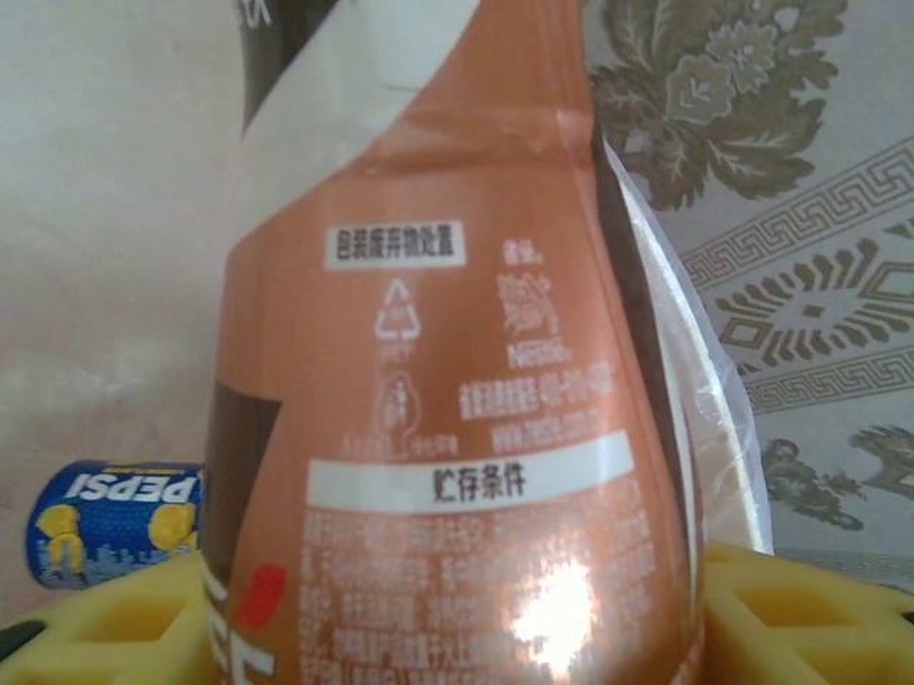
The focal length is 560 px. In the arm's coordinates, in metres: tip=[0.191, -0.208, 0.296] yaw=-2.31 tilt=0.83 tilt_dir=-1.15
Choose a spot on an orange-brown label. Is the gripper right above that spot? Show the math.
Orange-brown label: at (457, 356)
Spot straight below the gripper: (468, 554)
Error right in the image ≈ -0.020 m
Error up in the image ≈ 0.021 m
Image right, in the arm's axes = (cos(yaw), sin(yaw)) = (cos(-2.31), sin(-2.31)) = (-0.674, -0.739)
Image up, in the arm's axes = (-sin(yaw), cos(yaw)) = (0.739, -0.674)
Move = error right · image right + error up · image up = -0.020 · (-0.674, -0.739) + 0.021 · (0.739, -0.674) = (0.029, 0.001) m
New position = tip + move = (0.191, -0.208) + (0.029, 0.001) = (0.220, -0.207) m
Length of the move = √(0.029² + 0.001²) = 0.029 m
Lined up (within 0.02 m)? 0.029 ≥ 0.02, so no
